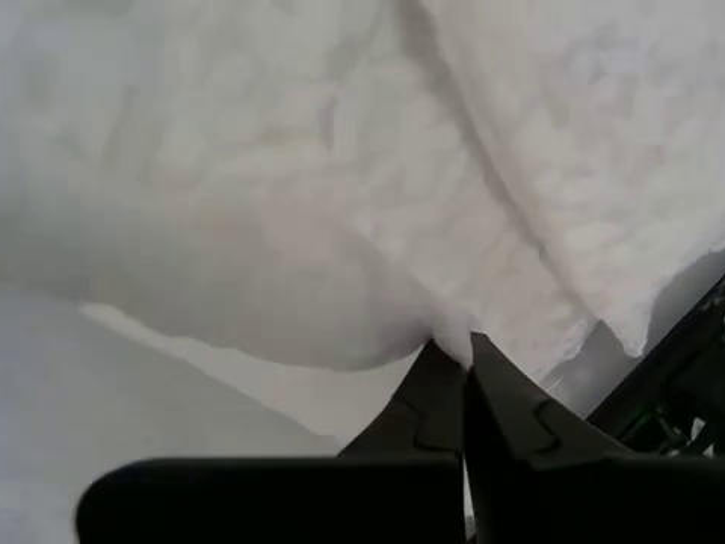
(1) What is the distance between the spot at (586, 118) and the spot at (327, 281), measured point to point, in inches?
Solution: 4.5 inches.
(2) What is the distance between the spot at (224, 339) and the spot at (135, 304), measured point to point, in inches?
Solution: 1.2 inches.
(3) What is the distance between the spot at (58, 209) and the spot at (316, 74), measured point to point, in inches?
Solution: 3.1 inches.
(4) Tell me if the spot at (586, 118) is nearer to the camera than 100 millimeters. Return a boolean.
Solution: False
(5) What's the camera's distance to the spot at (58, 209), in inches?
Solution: 5.3 inches.
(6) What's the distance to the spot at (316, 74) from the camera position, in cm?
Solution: 14.2 centimeters.
